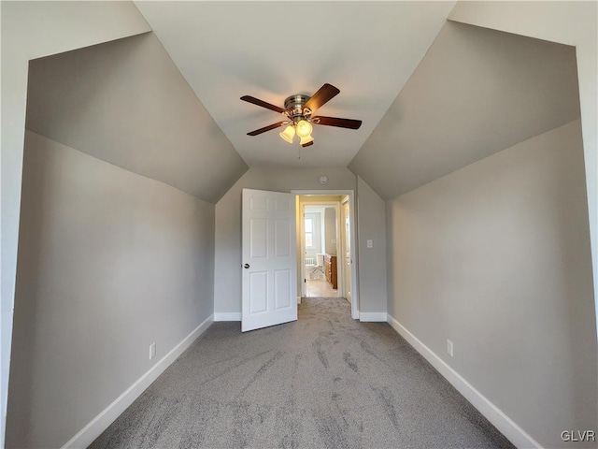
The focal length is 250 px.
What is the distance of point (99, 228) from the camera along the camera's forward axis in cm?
161

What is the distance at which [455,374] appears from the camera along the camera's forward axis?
204 cm

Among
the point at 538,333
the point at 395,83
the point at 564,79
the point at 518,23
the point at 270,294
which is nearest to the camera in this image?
the point at 518,23

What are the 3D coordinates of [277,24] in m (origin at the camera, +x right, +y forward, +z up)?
(-0.11, 1.27, 1.01)

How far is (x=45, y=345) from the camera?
4.14ft

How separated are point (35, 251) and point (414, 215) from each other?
9.99 ft

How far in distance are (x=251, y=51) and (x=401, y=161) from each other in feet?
5.79

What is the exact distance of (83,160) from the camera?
1.48 m

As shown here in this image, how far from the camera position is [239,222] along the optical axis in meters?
3.87

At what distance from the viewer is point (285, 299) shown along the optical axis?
3.70 m

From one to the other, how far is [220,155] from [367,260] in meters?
2.47

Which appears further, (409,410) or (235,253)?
(235,253)

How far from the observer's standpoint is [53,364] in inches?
51.5

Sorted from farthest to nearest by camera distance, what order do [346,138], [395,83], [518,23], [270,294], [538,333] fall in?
[270,294] → [346,138] → [395,83] → [538,333] → [518,23]

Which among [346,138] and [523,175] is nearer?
[523,175]

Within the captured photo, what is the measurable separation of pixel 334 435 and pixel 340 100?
7.65 feet

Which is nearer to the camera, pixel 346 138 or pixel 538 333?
pixel 538 333

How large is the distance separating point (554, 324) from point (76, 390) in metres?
2.63

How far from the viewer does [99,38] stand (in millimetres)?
1020

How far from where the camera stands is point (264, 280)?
11.6ft

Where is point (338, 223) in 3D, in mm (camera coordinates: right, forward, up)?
(847, 5336, 30)

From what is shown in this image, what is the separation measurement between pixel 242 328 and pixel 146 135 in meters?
2.54

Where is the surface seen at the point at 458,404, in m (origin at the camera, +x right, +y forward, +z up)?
(1.17, 1.83, -1.32)
